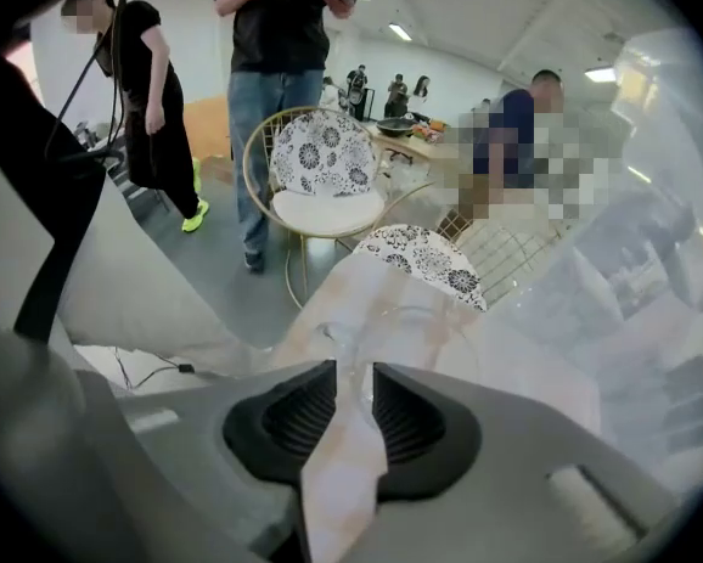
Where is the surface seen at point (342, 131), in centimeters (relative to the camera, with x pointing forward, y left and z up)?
(60.9, 3.8, 59.8)

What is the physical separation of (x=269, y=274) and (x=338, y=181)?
25.50 inches

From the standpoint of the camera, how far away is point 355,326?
0.202 metres

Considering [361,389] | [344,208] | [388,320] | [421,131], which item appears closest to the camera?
[361,389]

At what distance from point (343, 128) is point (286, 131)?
22.7 centimetres

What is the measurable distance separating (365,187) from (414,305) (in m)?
0.601

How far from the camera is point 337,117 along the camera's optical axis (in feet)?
1.879

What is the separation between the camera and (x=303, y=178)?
624 mm

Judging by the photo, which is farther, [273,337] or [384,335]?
[273,337]

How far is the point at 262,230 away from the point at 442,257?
85.7cm

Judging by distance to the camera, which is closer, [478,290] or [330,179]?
[478,290]

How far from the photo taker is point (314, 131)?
58.1cm

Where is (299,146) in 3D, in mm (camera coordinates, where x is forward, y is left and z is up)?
(584, 197, 509)

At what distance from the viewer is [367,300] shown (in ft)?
0.723

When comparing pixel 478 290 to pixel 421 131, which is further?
pixel 421 131

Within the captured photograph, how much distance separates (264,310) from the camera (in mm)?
900

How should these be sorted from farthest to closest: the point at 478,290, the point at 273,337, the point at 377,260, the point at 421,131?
the point at 421,131
the point at 273,337
the point at 478,290
the point at 377,260

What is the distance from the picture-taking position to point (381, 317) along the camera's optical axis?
0.691ft

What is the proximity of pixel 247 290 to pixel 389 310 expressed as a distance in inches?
37.75

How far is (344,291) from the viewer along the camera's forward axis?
8.81 inches

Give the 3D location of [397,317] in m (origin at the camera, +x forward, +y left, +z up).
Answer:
(0.213, -0.054, -0.044)

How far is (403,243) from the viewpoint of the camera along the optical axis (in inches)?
20.85

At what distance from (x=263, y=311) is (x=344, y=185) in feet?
2.379
